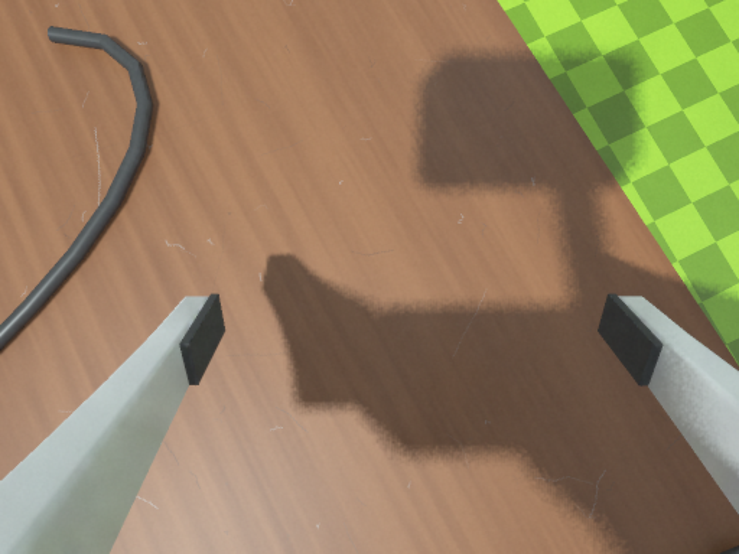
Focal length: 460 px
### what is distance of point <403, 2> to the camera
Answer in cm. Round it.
17

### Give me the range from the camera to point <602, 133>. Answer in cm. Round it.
17

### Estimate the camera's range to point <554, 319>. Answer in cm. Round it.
15

